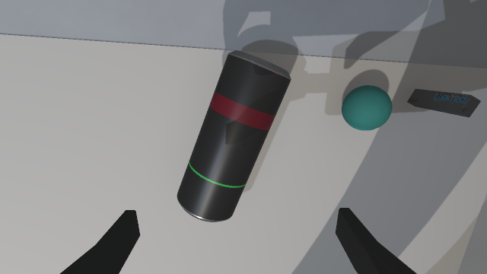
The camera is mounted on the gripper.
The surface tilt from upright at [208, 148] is 52 deg.
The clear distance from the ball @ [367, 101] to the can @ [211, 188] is 5.6 cm.
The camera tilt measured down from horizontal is 73 deg.
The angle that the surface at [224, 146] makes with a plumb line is 77 deg.
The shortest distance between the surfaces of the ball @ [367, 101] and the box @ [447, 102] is 3.3 cm.
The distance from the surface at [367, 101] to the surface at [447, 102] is 6.5 cm.
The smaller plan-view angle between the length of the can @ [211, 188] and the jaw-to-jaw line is 68 deg.
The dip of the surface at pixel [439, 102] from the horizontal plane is 90 deg.
